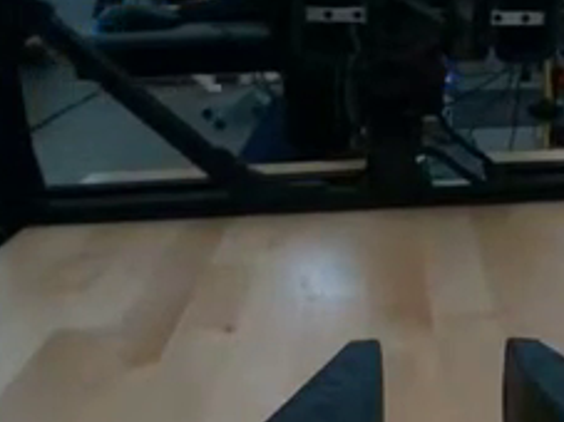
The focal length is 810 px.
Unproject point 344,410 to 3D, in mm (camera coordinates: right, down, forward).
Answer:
(6, 20, 79)

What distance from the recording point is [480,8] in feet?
1.858

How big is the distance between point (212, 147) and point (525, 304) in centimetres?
34.5

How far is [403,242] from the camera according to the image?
0.657 meters

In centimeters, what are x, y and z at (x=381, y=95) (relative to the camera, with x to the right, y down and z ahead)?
(8.9, -10.0, 70.2)

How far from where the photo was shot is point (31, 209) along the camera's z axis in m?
0.785

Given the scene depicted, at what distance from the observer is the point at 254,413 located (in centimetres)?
43.4

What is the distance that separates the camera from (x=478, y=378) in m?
0.442

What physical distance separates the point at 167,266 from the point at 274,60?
54.1cm

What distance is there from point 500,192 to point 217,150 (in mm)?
264

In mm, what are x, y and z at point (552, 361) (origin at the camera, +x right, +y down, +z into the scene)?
(31, 17, 89)

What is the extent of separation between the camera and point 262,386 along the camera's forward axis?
45.9cm

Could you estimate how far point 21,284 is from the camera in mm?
646

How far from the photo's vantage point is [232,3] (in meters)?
1.165

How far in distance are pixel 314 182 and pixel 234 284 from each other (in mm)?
194

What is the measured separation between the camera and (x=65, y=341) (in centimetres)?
54.1

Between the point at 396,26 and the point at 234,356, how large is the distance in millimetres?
248

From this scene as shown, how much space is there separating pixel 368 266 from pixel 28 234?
329 mm
